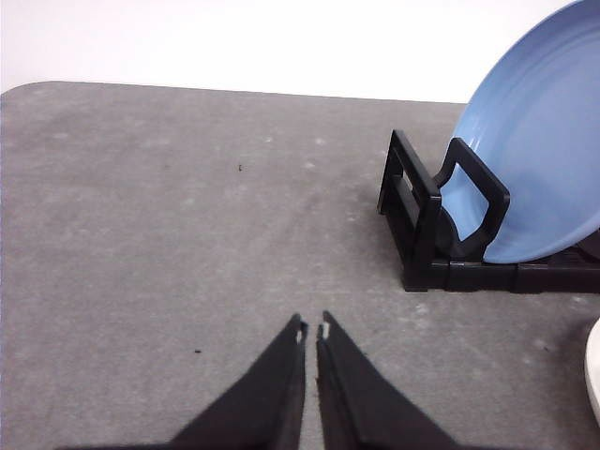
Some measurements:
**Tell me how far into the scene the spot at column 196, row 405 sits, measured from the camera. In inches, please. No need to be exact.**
9 inches

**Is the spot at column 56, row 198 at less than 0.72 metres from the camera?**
yes

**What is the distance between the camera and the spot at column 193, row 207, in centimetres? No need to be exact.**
39 centimetres

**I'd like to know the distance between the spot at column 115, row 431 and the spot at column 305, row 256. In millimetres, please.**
175 millimetres

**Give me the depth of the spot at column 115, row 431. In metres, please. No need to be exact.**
0.21 metres

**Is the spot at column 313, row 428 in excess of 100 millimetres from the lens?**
yes

